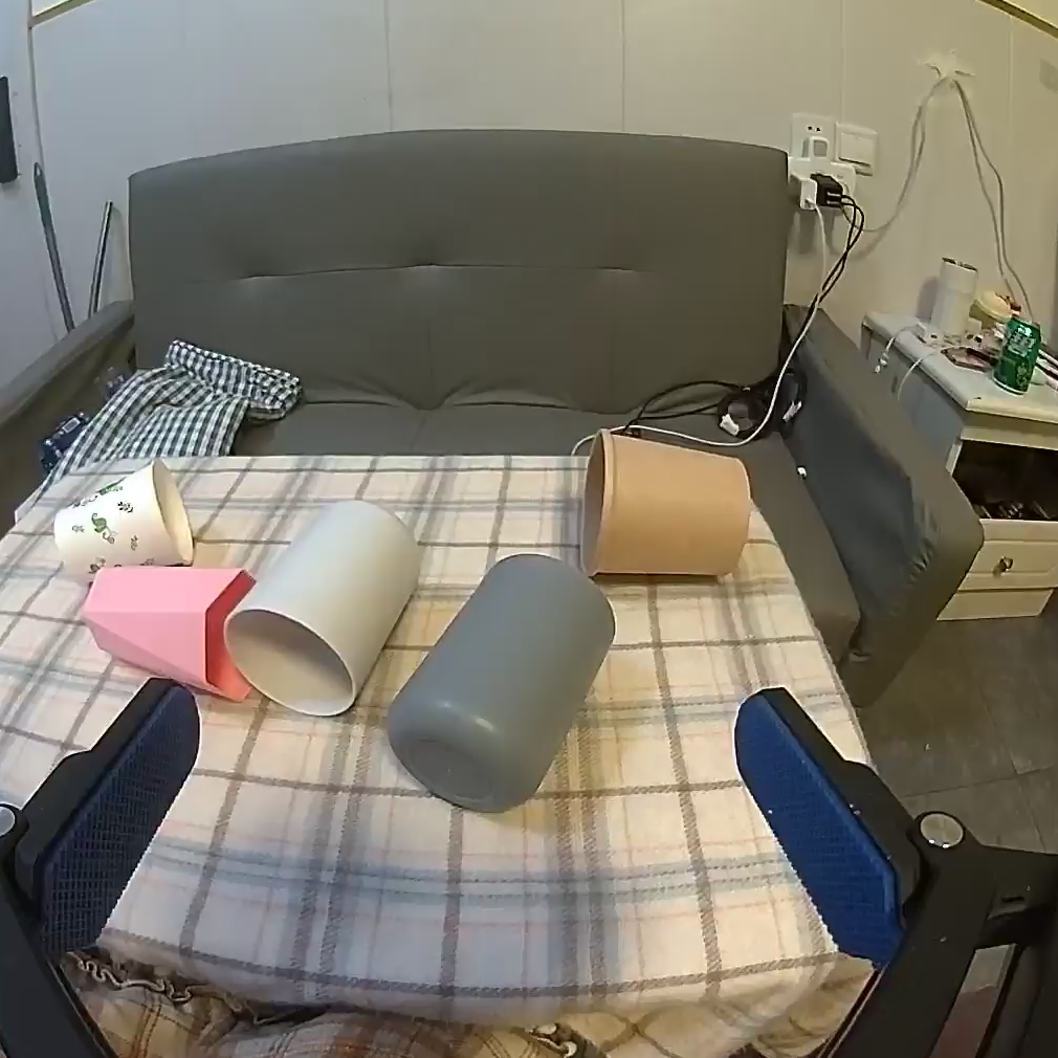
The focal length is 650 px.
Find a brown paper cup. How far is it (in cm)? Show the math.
Position in the image: (665, 508)
Edges: (660, 574), (673, 445)
Size in pixels = sqrt((673 - 660)^2 + (574 - 445)^2) = 130 px
Actual size: about 7.4 cm
Distance from the camera = focal length * actual size / size in pixels = 650 * 7.4 / 130 = 37.0 cm
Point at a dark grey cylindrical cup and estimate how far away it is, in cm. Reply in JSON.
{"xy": [484, 711], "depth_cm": 23.3}
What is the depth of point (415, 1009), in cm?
18.7
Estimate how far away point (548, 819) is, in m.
0.255
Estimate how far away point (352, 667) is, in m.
0.281
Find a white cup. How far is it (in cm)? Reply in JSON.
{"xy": [315, 617], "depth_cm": 27.6}
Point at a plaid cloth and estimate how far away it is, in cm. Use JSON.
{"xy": [636, 905], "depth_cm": 21.6}
